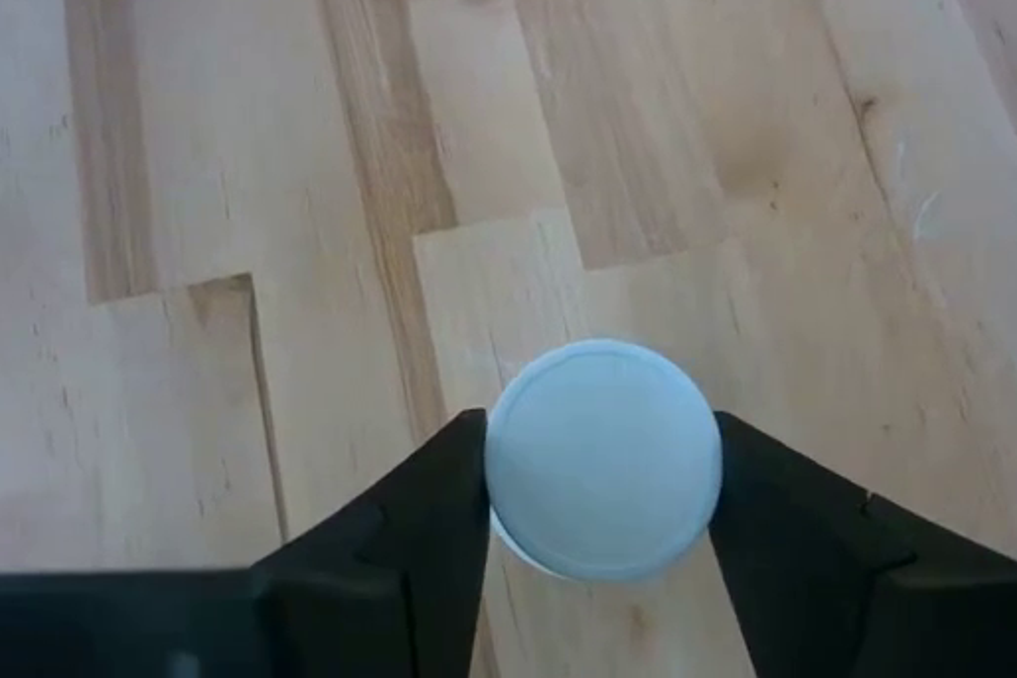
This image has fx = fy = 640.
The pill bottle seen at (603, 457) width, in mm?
Close to 34 mm.
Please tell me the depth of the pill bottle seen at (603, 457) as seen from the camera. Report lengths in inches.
Approximately 3.7 in.
